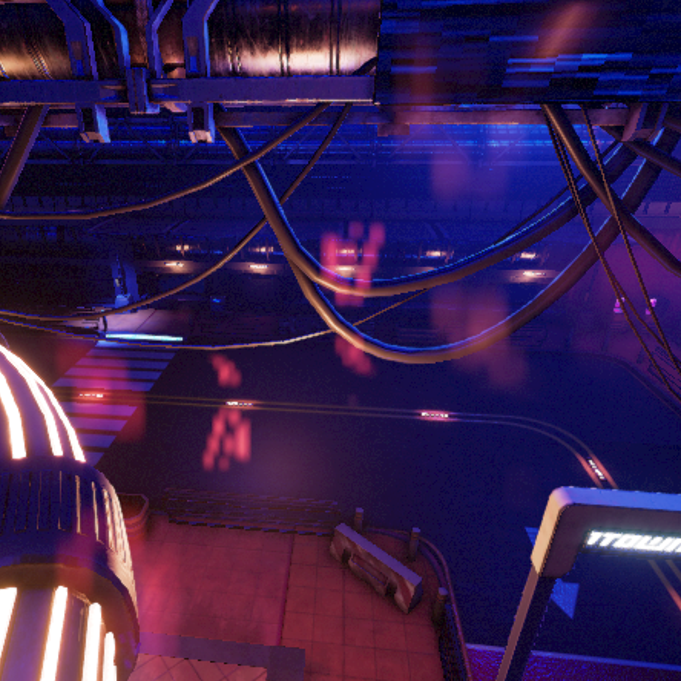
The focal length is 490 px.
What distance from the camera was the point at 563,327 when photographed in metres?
29.3

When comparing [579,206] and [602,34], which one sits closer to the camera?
[602,34]

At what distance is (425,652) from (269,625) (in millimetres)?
3544

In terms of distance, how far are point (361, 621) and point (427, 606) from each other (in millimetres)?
1699

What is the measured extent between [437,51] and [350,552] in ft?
37.9

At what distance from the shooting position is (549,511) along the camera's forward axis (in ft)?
17.2

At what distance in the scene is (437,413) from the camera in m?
20.5

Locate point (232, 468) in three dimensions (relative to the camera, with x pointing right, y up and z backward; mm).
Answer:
(-3783, -4438, -16361)

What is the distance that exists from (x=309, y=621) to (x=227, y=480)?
579cm

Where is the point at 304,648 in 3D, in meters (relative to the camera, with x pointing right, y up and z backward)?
(-0.84, -6.89, -10.63)

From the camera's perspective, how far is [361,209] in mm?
27069

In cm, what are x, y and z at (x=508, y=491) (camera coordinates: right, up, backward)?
(528, -491, -1636)

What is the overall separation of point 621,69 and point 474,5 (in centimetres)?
132

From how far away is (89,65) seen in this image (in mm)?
4367

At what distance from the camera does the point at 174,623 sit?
10.8m

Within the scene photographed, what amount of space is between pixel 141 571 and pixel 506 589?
942 cm

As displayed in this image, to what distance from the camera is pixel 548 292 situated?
6.25 metres

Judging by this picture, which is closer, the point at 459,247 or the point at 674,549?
the point at 674,549

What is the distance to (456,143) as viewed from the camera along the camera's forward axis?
79.9ft

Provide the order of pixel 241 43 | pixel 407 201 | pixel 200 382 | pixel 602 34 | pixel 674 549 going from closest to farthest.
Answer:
1. pixel 602 34
2. pixel 241 43
3. pixel 674 549
4. pixel 200 382
5. pixel 407 201

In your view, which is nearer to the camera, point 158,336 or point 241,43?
point 241,43

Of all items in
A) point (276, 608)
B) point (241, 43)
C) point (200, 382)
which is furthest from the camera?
point (200, 382)

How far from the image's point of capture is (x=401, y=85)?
4.38m
